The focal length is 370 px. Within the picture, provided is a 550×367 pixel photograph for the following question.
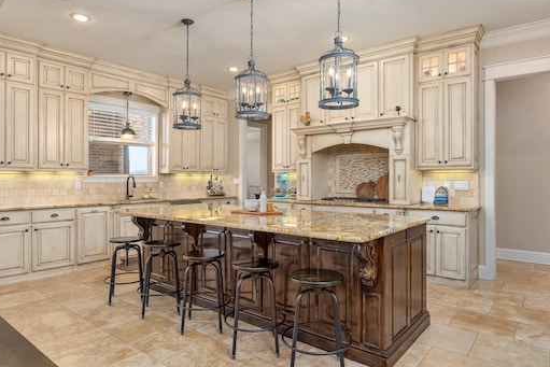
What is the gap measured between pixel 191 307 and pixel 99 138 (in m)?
3.58

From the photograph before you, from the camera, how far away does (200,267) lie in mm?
3542

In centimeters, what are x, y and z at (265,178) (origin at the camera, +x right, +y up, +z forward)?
(-23, 13, 877)

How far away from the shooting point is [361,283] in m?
2.42

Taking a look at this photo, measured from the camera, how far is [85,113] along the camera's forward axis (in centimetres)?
520

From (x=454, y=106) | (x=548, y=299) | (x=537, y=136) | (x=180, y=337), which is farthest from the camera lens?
(x=537, y=136)

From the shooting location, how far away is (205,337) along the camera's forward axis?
9.29ft

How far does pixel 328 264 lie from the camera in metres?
2.57

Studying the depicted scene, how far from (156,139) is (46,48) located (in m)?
2.08

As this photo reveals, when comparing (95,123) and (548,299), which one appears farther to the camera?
(95,123)

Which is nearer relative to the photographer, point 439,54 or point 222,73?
point 439,54

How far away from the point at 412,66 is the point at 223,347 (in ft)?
12.9

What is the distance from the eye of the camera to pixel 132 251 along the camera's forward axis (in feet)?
18.9

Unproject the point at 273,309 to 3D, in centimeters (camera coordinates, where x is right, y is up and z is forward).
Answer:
(-1, -87, 252)

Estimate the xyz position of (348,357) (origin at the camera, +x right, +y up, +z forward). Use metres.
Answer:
(0.50, -1.18, 2.47)

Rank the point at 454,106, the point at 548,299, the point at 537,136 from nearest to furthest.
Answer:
the point at 548,299, the point at 454,106, the point at 537,136

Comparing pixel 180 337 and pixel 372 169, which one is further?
pixel 372 169

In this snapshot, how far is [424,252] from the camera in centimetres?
306

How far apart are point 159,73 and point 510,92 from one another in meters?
5.49

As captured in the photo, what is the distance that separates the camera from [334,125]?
16.9ft

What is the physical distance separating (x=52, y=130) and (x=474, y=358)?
5271 millimetres

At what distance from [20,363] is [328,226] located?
209 cm

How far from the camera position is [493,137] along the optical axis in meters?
4.34
